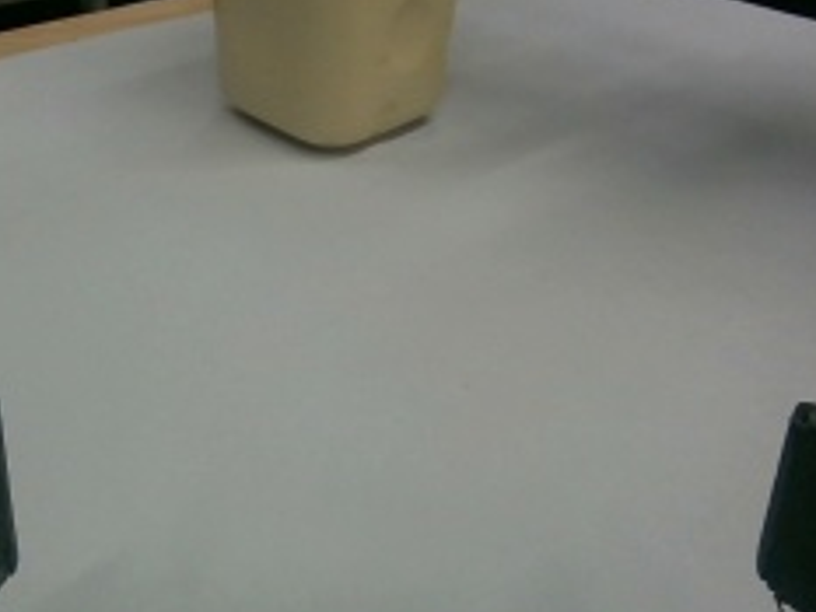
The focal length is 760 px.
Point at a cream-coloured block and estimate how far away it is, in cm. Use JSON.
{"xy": [334, 43], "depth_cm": 28.9}
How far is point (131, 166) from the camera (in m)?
0.313
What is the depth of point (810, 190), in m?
0.322
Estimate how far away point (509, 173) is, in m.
0.323
